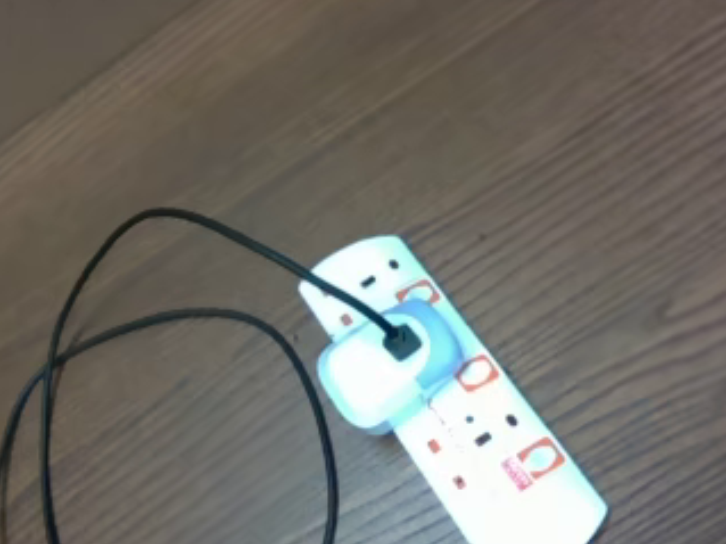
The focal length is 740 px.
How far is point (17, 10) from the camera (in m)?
0.487
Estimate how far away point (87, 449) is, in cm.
47.0
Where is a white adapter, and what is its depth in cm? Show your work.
Position in the image: (442, 397)
Endpoints: (439, 499), (540, 421)
Apparent span = sqrt((540 - 439)**2 + (499 - 421)**2) = 128 px
Actual span ~ 6.4 cm
Depth = focal length * actual span / apparent span = 740 * 6.4 / 128 = 37.0 cm
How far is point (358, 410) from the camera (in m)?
0.367
